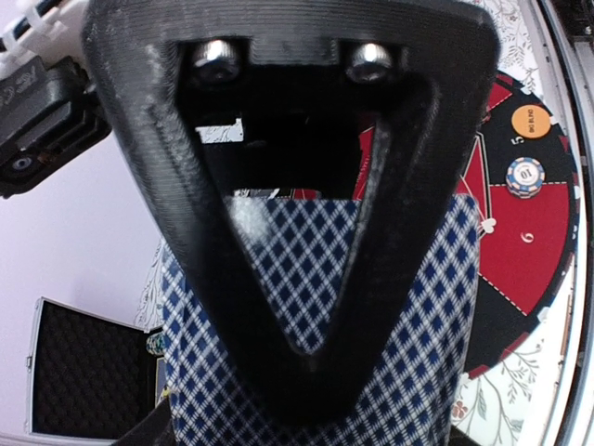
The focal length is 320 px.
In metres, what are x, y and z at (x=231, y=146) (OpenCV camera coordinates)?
(-0.023, -0.027, 0.114)

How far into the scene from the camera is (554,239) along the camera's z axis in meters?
0.232

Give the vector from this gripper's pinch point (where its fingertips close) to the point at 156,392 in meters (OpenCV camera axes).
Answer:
(-0.228, 0.233, 0.340)

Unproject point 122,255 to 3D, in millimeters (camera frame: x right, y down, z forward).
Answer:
(-366, 79, 606)

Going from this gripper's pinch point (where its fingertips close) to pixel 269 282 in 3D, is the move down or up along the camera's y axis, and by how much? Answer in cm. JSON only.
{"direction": "up", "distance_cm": 4.0}

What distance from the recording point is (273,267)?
0.061 m

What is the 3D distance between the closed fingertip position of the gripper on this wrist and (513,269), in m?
0.259

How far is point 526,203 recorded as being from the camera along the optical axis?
0.262m

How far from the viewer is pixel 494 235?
10.74 inches

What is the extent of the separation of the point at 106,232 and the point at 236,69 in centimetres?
66.1

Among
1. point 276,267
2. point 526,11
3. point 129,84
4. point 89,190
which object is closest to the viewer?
point 129,84

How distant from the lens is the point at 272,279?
61 mm

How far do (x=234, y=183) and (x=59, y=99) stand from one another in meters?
0.068

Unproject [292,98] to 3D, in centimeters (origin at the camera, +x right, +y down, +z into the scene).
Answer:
(0.0, -1.9, 4.7)

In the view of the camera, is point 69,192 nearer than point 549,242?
No

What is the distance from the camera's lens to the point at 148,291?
622 millimetres

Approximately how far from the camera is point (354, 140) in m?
0.121

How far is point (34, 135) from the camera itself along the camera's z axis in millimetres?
72

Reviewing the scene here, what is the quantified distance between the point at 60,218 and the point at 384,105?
65.2cm

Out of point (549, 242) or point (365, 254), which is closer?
point (365, 254)

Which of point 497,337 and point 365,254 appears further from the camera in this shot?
point 497,337

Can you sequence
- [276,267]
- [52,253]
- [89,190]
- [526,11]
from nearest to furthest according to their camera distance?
1. [276,267]
2. [526,11]
3. [52,253]
4. [89,190]

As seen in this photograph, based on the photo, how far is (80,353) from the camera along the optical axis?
37.7 cm

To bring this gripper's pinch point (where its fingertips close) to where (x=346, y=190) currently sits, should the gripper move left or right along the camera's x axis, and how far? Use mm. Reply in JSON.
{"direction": "right", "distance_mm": 20}

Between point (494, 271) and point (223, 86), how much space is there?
306mm

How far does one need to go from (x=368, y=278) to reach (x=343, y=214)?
0.017 m
